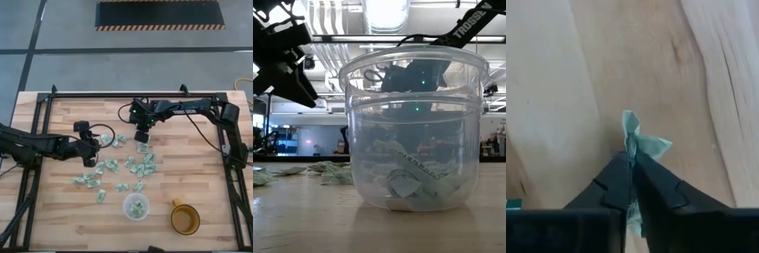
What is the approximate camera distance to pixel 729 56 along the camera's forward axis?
0.394ft

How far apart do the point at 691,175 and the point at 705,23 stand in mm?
77

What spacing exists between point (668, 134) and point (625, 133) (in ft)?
0.073

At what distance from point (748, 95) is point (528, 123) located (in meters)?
0.111

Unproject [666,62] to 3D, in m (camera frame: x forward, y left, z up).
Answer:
(0.115, -0.016, 0.031)

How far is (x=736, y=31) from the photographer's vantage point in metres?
0.120

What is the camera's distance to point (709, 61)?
11.8cm

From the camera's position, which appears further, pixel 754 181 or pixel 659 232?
pixel 754 181

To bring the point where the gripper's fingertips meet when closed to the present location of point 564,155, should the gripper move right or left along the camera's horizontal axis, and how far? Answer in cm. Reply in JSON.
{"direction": "left", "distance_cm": 3.4}

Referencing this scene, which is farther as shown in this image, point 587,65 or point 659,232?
point 587,65

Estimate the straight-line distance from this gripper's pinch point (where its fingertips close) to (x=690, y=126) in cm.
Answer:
3.4

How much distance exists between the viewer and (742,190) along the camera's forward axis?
122 millimetres

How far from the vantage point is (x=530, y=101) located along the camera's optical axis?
0.105 meters

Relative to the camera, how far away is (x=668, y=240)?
6.3 cm

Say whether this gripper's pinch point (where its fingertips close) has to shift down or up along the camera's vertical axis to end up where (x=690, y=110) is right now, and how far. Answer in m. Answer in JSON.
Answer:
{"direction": "up", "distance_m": 0.026}

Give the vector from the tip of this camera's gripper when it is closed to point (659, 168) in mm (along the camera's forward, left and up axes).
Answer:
(-22, -8, 2)

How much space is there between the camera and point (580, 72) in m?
0.108

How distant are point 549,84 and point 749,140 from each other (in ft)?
0.342

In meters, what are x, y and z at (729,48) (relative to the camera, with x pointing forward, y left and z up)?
(0.120, -0.049, 0.039)

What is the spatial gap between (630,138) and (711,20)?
72 millimetres

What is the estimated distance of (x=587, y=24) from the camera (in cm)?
10.8

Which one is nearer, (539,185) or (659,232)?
(659,232)

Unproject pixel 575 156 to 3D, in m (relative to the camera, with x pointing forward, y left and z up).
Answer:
(0.108, 0.028, -0.014)

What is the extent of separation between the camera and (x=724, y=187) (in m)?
0.121

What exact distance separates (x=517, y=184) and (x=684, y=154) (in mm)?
82
